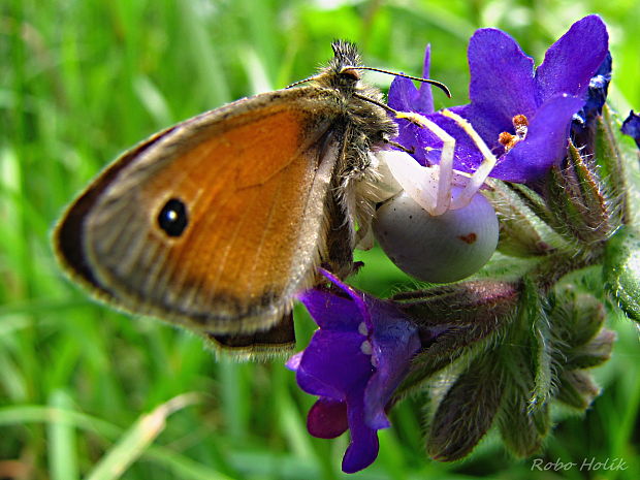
Going straight from the white crab spider at column 437, row 211 to the purple flower at column 511, row 102 covers 0.9 centimeters.
The z-distance from the camera to the white crab spider at column 437, row 211 is 5.3 centimeters.
The distance between the lens and the butterfly at column 235, row 209 is 5.2 centimeters.
The range from the camera to the purple flower at column 511, row 102 is 5.8 centimeters.
